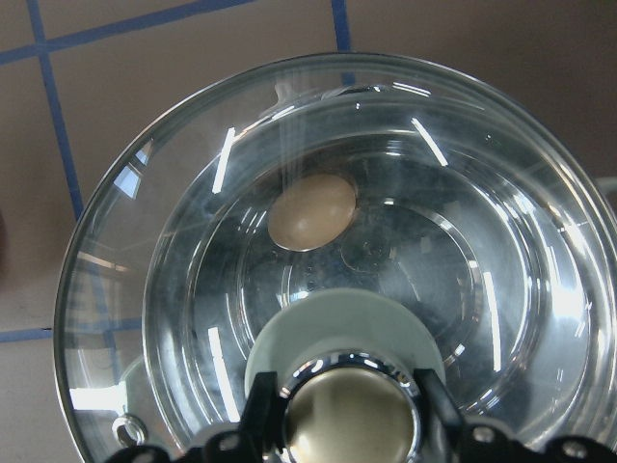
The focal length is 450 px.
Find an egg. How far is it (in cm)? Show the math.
Pixel: (311, 212)
Endpoints: (279, 245), (344, 180)
Span in the image = √((344 − 279)² + (245 − 180)²) = 92 px
True span ≈ 5.7 cm
Depth = focal length × true span ÷ span in the image = 450 × 5.7 ÷ 92 = 27.9 cm
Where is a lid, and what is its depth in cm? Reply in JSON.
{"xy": [387, 176], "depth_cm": 26.2}
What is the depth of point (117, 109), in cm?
35.6
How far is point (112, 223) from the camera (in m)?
0.22
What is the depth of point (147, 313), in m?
0.23
